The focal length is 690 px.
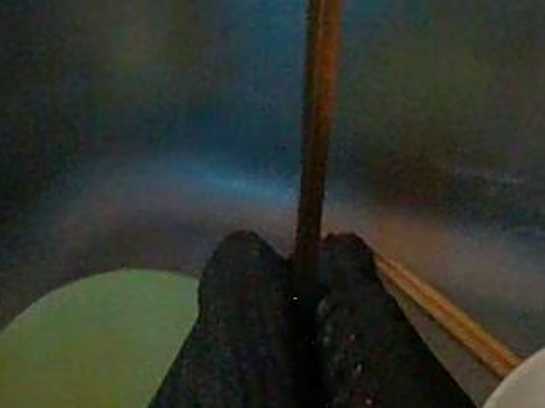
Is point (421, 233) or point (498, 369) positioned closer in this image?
point (498, 369)

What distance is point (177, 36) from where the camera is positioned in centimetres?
33.8

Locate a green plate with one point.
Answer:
(68, 396)

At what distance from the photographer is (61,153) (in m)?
0.34

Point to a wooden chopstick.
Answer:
[326,21]

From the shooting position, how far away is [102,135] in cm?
35.2

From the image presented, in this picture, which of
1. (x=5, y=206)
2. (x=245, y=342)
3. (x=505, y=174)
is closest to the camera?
(x=245, y=342)

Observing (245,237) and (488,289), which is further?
(488,289)

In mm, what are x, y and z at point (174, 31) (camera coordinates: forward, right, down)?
(336, -49, -85)

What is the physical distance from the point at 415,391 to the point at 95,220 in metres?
0.31

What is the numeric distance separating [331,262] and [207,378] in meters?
0.03

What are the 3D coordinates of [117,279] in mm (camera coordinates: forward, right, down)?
(333, -77, 38)

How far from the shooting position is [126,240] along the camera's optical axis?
35.7cm

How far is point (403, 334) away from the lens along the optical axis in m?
0.07

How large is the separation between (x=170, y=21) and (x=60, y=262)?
5.18 inches

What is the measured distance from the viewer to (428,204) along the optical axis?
377mm

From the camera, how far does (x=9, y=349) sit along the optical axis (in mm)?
295

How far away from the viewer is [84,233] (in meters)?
0.35

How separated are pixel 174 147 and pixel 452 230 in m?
0.16
